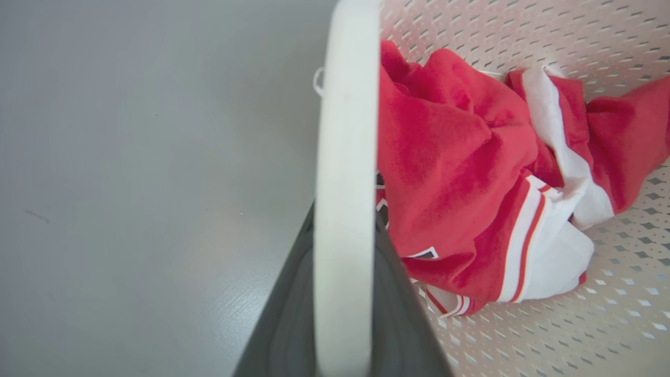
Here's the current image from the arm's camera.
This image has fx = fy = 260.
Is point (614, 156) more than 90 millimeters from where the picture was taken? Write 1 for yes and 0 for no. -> 1
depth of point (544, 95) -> about 153 millimeters
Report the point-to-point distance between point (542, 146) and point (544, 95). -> about 32 millimeters
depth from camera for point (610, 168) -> about 155 millimeters
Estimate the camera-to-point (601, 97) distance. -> about 162 millimeters
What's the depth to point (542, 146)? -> about 155 millimeters
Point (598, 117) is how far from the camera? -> about 157 millimeters
